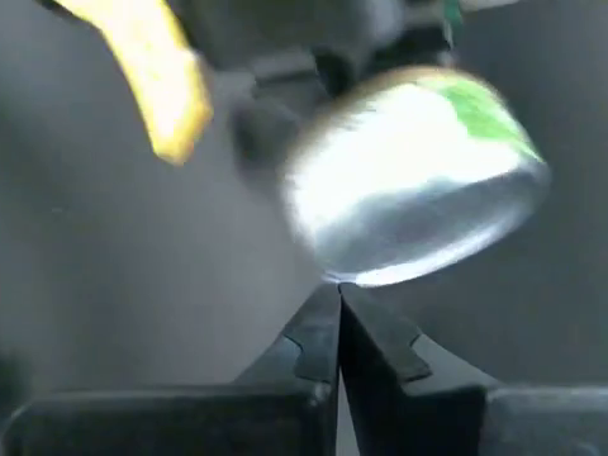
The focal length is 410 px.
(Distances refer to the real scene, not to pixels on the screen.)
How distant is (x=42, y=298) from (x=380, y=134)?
8.78 inches

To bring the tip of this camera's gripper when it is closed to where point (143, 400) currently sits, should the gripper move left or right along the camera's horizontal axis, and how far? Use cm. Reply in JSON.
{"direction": "left", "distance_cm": 2.4}

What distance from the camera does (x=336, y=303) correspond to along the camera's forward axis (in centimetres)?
8.9

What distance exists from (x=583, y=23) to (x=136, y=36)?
20.6 cm

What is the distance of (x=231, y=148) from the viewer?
23.0 centimetres

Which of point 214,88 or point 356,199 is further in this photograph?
point 214,88

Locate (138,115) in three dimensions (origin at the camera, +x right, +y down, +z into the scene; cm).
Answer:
(-10.0, -6.8, 24.9)

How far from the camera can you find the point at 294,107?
0.533ft

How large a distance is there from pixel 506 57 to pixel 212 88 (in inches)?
6.24

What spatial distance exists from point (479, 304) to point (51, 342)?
233 mm

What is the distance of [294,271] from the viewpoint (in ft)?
0.686

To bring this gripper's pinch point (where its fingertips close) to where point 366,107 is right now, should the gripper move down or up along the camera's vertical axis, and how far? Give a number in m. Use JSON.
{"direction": "up", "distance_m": 0.058}

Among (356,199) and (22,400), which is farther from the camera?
(22,400)

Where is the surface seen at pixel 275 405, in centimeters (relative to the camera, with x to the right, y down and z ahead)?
(-0.2, 1.5, 3.5)

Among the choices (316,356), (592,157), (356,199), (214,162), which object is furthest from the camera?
(214,162)

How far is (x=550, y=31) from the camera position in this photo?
20.2cm

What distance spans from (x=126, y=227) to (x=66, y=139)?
7.7 cm

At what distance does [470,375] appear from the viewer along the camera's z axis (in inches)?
2.41

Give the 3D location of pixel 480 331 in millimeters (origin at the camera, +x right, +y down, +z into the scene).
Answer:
(80, 47, 186)

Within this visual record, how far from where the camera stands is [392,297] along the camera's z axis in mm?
196

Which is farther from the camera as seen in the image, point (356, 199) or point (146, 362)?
point (146, 362)

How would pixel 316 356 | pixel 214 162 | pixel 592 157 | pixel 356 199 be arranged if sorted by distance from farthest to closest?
pixel 214 162, pixel 592 157, pixel 356 199, pixel 316 356

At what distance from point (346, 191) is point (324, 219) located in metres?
0.012

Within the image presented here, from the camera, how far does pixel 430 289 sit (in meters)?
0.193

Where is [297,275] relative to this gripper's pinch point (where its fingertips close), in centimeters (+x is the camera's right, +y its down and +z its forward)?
(-1.4, 0.5, 9.9)

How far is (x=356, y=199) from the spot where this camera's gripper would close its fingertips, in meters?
0.037

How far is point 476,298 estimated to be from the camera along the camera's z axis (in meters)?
0.188
